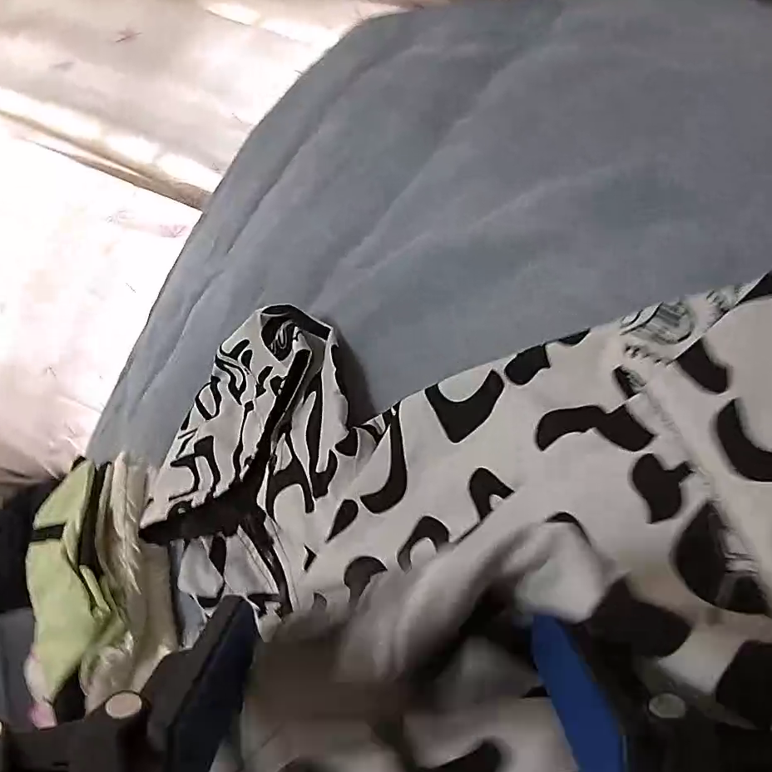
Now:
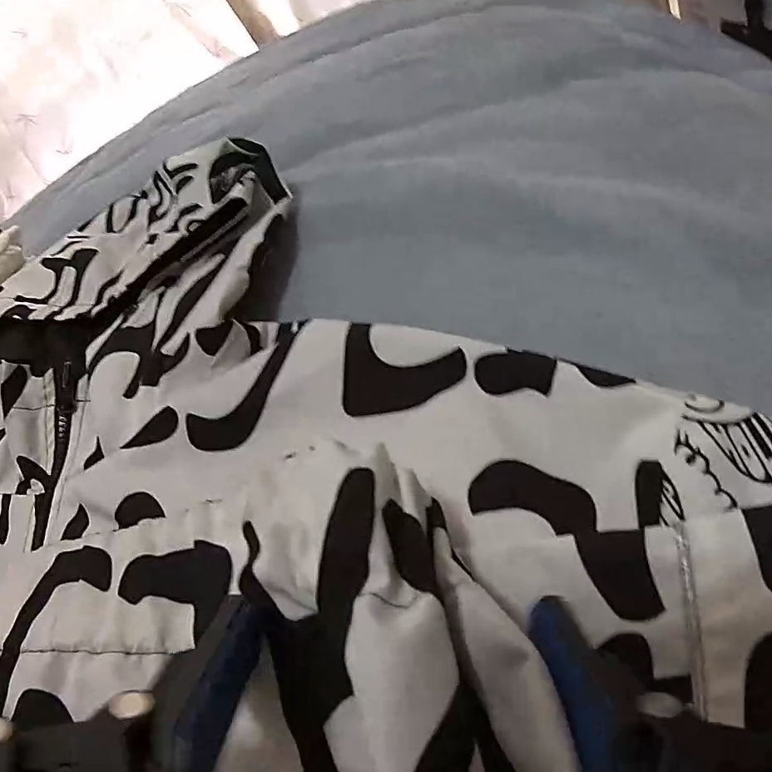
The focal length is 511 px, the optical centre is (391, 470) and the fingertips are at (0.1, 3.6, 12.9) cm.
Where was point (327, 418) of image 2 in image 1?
[444, 452]
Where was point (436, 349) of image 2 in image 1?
[480, 378]
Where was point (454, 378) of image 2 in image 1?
[499, 387]
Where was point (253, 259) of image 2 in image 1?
[338, 383]
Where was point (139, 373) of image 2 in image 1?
[308, 493]
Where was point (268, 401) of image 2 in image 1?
[406, 461]
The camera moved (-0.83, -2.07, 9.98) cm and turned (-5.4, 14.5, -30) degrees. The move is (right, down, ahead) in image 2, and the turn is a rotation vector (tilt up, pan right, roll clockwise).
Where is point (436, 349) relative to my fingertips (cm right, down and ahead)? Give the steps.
Same point in image 1: (480, 378)
Lens distortion: too large to triangulate
Depth by eye ≈ 17.4 cm
Right of the camera = (x − centre x) × depth ÷ focal length = (436 − 391) × 17.4 ÷ 511 = 1.5 cm
Down from the camera = (y − centre y) × depth ÷ focal length = (349 − 470) × 17.4 ÷ 511 = -4.1 cm
From the fingertips = (right, down, depth) − fingertips = (1.5, -4.1, 17.4) − (0.1, 3.6, 12.9) = (1.4, -7.7, 4.5) cm
Between the fingers? no
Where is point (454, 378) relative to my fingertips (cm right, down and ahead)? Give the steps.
Same point in image 1: (499, 387)
Lens distortion: too large to triangulate
Depth by eye ≈ 16.6 cm
Right of the camera = (x − centre x) × depth ÷ focal length = (454 − 391) × 16.6 ÷ 511 = 2.0 cm
Down from the camera = (y − centre y) × depth ÷ focal length = (378 − 470) × 16.6 ÷ 511 = -3.0 cm
From the fingertips = (right, down, depth) − fingertips = (2.0, -3.0, 16.6) − (0.1, 3.6, 12.9) = (1.9, -6.6, 3.7) cm
Between the fingers? no
